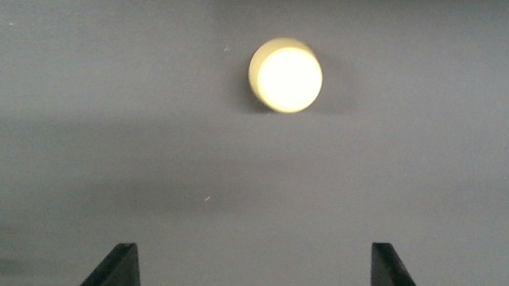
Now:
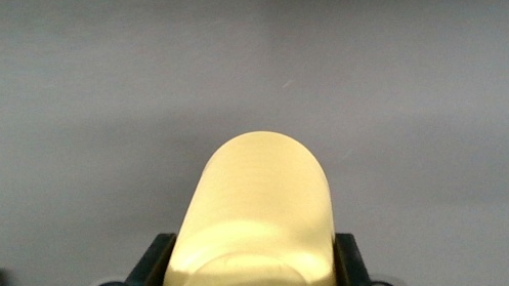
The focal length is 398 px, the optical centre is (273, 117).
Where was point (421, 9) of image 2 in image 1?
[340, 2]
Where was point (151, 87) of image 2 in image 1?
[108, 37]
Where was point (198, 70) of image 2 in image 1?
[152, 27]
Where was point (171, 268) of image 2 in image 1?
moved
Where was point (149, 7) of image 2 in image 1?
out of view
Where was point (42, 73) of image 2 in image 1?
[9, 11]
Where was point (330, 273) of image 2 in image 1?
moved
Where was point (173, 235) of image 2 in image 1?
on the gripper
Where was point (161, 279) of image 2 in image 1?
on the gripper
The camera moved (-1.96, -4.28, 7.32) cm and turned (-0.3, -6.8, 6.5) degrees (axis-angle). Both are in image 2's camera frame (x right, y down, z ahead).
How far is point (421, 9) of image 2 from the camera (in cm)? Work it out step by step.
In image 1: (340, 2)
Lens distortion: small
Corrected for the turn = (340, 2) rotated by (0.3, 6.8, -6.5) degrees = (376, -13)
Parallax in x = 376 - 421 = -45 px
Pixels from centre = 376 - 273 = 103 px
Depth = (focal length · move right - pixels from centre · move ahead) / parallax = (398 · (-1.96) - 103 · 7.32) / (-45) = (-780.08 - 753.96) / (-45) = -1534.04 / (-45) = 34.1 cm
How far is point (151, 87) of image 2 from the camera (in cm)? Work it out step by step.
In image 1: (108, 37)
Lens distortion: small
Corrected for the turn = (108, 37) rotated by (0.3, 6.8, -6.5) degrees = (153, 54)
Parallax in y = 54 - 87 = -33 px
Pixels from centre = 54 - 117 = -63 px
Depth = (focal length · move down - pixels from centre · move ahead) / parallax = (398 · (-4.28) - (-63) · 7.32) / (-33) = (-1703.44 - (-461.16)) / (-33) = -1242.28 / (-33) = 37.6 cm
